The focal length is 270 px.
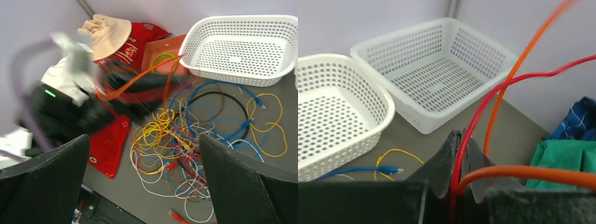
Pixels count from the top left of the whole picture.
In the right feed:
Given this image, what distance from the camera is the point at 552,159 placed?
0.489 m

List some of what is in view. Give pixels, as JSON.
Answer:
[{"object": "red cable", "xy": [473, 125]}, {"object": "orange cable", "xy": [566, 177]}]

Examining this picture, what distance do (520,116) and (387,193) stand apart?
2.215 feet

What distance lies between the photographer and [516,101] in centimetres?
70.9

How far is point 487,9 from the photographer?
0.693 meters

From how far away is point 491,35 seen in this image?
2.359 feet

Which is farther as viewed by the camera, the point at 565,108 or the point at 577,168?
the point at 565,108

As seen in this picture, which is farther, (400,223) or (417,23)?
(417,23)

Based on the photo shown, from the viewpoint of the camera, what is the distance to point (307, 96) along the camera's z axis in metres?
0.575

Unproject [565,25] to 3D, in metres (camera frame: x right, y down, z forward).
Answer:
(0.262, -0.191, 0.572)

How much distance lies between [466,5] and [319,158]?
1.814ft

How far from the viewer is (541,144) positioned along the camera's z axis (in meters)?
0.534

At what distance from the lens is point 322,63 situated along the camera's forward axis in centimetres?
56.2

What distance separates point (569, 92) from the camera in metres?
0.625

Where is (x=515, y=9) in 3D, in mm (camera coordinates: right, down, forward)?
(169, -250, 639)

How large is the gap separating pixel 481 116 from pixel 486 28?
0.252m

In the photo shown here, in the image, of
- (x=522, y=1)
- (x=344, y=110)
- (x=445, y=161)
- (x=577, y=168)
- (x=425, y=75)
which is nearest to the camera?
(x=445, y=161)

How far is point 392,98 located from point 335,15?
8.05 inches
